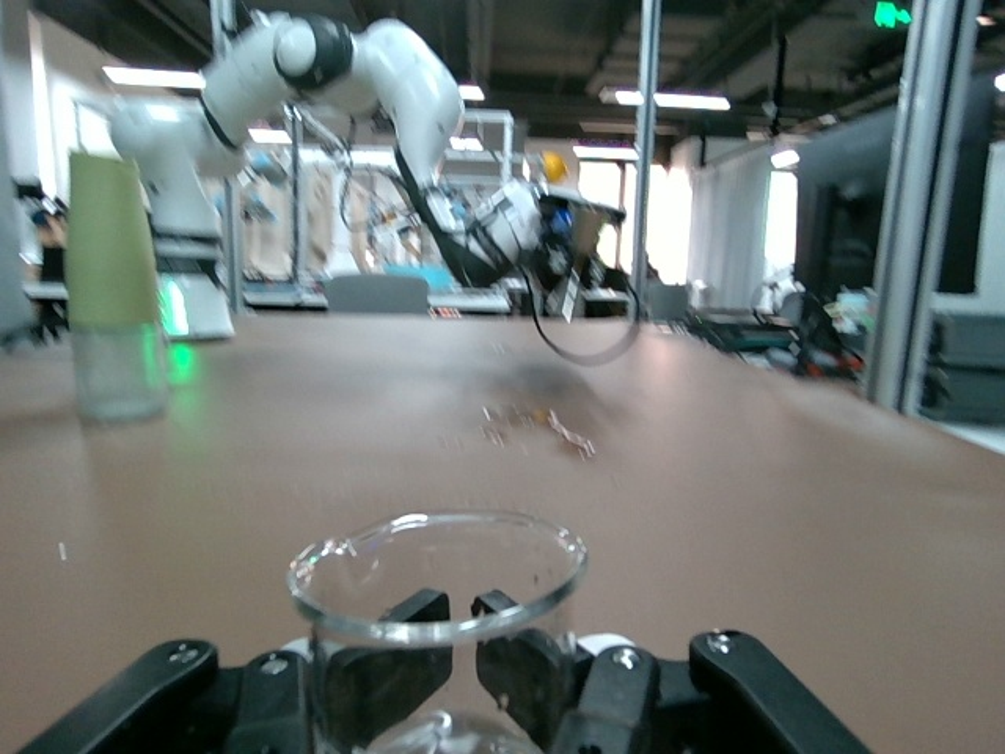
Longest side of the tall yellow-green bottle — how long?
A) 631mm
B) 379mm
C) 228mm
D) 137mm
C
Compute the norm of the vector from the tall yellow-green bottle located at (113, 291) to the wet stain located at (542, 424).
A) 592mm
B) 399mm
B
Distance of the wet stain from the lens?
A) 2373mm
B) 1185mm
C) 295mm
D) 591mm
D
